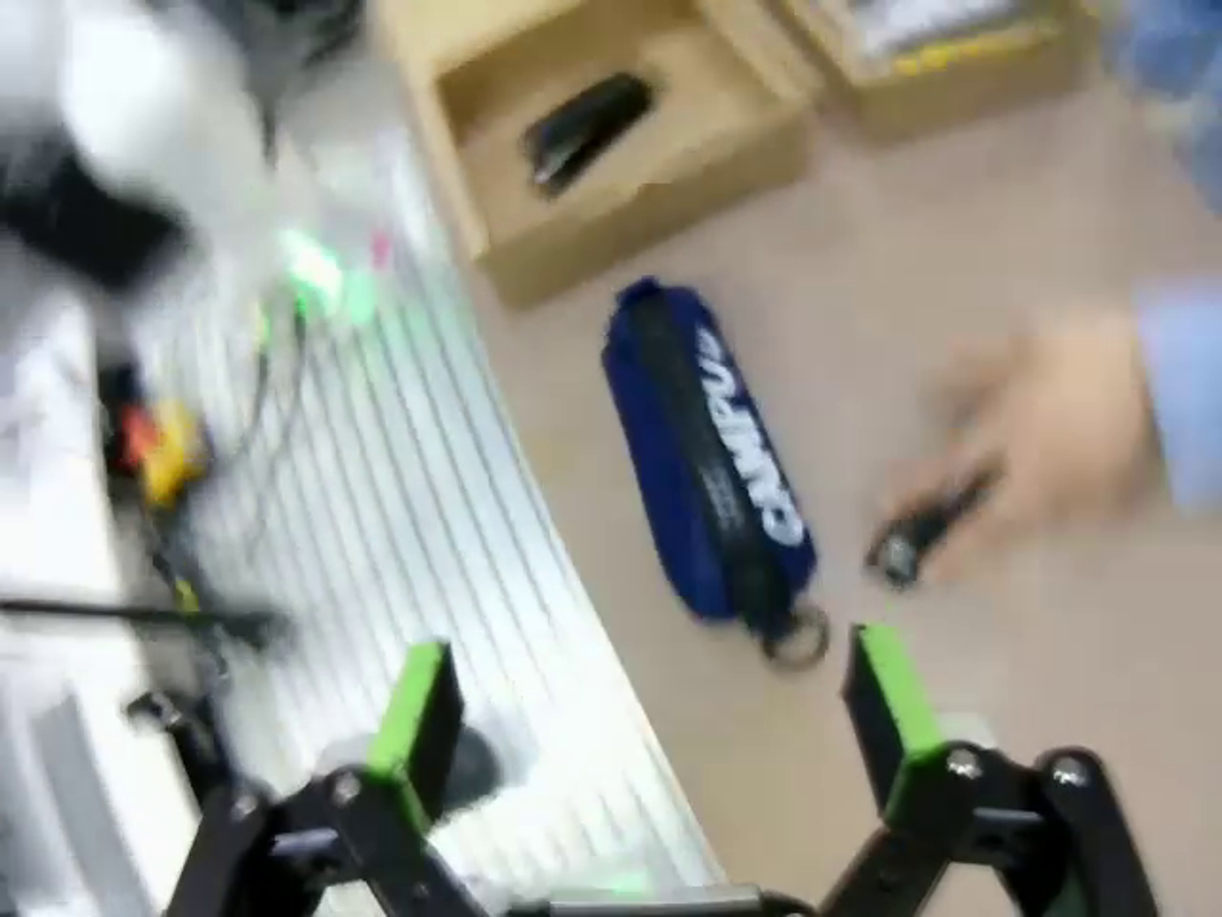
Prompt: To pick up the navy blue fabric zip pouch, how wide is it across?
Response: roughly 0.089 m

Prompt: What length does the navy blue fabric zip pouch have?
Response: roughly 0.258 m

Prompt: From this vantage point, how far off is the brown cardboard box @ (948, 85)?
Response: roughly 0.400 m

